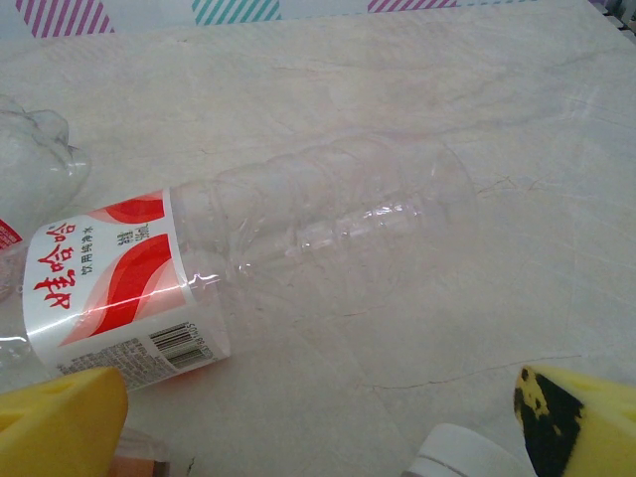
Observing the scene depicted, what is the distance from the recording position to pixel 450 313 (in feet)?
0.561

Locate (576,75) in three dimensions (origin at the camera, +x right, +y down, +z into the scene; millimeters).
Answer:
(190, -119, 279)

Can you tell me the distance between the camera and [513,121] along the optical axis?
0.251 m

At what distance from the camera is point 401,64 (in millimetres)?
305

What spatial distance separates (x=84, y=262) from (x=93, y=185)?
0.141 metres

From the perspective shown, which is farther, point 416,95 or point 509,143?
point 416,95

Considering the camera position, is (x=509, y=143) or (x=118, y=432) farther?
(x=509, y=143)

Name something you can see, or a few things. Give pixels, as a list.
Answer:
- white bottle cap (462, 457)
- clear red-label bottle (229, 258)

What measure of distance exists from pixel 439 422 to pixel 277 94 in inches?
9.43

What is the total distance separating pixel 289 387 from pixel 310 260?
0.062 metres

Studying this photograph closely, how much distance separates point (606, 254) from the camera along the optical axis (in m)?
0.184

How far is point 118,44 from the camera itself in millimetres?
362

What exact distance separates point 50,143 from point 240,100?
0.422ft

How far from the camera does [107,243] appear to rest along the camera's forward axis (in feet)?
0.415

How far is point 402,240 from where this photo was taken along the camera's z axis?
0.648 ft

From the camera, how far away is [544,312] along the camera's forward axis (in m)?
0.168

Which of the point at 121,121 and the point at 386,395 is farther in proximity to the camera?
the point at 121,121

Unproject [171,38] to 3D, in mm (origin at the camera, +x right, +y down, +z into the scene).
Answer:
(-133, -189, 363)
